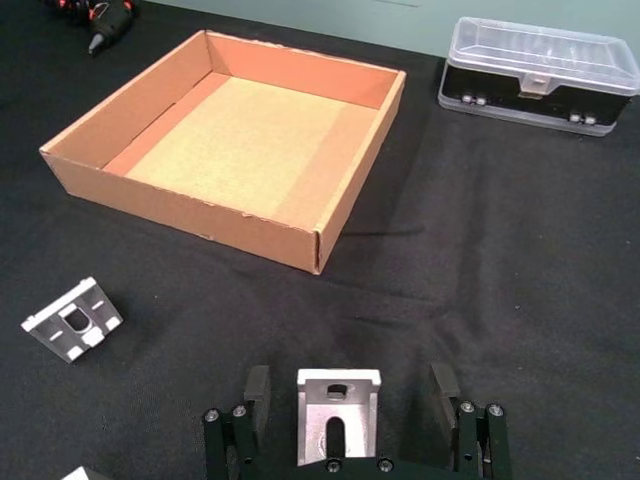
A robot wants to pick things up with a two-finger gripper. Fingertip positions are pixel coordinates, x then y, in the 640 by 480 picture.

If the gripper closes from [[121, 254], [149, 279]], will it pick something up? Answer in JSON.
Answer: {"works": false, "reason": "misses"}

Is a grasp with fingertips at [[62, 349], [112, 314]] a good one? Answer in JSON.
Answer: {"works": false, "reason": "too_narrow"}

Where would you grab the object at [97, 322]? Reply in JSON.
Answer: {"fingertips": [[74, 316], [102, 347]]}

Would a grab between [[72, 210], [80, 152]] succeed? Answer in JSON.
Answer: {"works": false, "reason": "slips"}

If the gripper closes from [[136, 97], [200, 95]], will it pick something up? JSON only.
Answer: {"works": false, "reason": "off_balance"}

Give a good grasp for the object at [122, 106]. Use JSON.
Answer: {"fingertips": [[332, 178], [374, 208]]}

